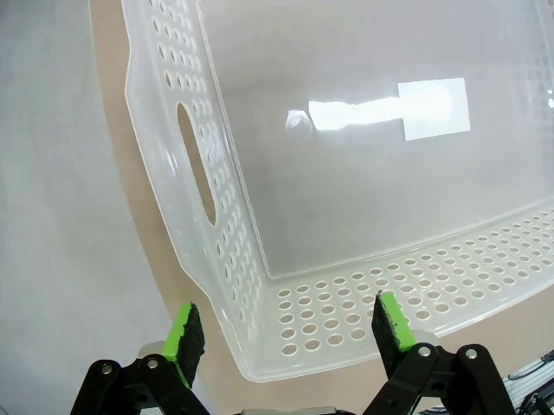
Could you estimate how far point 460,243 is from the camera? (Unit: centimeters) 18.7
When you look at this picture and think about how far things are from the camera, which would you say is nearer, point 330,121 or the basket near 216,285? basket near 216,285
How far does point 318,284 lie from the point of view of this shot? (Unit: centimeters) 19.0
